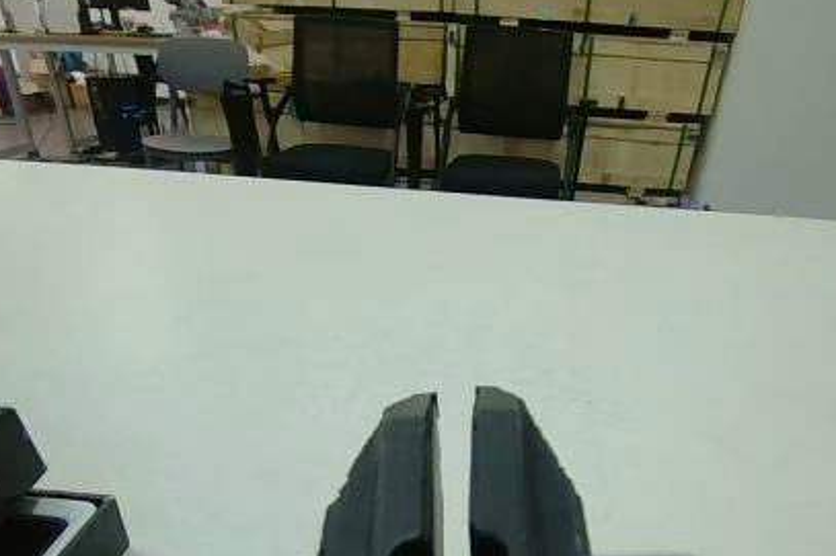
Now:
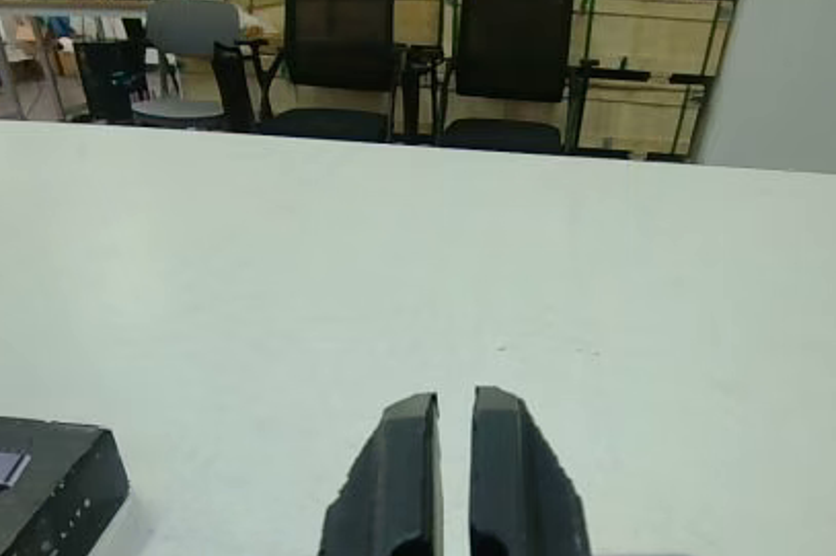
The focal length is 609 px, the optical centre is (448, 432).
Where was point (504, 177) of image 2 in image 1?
[502, 219]
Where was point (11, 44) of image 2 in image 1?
[24, 76]
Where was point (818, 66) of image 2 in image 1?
[811, 106]
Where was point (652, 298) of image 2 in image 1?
[644, 342]
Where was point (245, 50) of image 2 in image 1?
[254, 88]
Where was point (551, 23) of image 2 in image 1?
[551, 64]
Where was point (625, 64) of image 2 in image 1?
[623, 103]
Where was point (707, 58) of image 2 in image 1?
[703, 98]
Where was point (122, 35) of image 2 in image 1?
[133, 71]
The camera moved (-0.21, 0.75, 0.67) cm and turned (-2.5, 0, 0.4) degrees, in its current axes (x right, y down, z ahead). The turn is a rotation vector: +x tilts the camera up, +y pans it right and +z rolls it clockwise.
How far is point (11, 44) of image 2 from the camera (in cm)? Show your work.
In image 1: (24, 76)
Lens distortion: small
With the camera's turn undone = (24, 76) rotated by (2.5, 0, -0.4) degrees = (10, 42)
Disparity in y = 42 - 44 = -2 px, too small to triangulate
Depth ≈ 304.4 cm
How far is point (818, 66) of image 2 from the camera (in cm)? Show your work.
In image 1: (811, 106)
Lens distortion: small
With the camera's turn undone = (811, 106) rotated by (2.5, 0, -0.4) degrees = (818, 68)
Disparity in y = 68 - 66 = 2 px, too small to triangulate
Depth ≈ 190.1 cm
